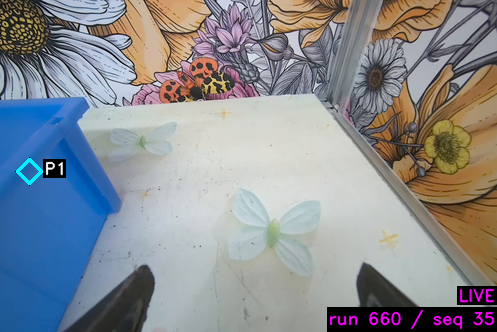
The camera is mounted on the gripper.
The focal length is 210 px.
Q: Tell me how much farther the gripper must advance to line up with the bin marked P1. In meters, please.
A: 0.053
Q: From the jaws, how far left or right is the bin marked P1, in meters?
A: 0.142 to the left
